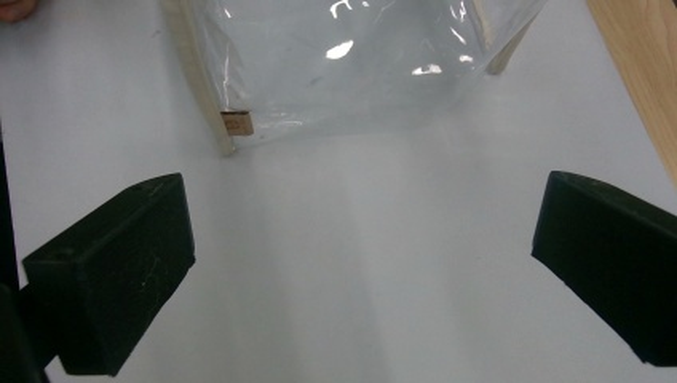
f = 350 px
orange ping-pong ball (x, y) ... Not found.
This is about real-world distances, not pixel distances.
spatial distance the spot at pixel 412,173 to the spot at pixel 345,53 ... 114 mm.
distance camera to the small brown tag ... 227 mm.
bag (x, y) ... 344,64
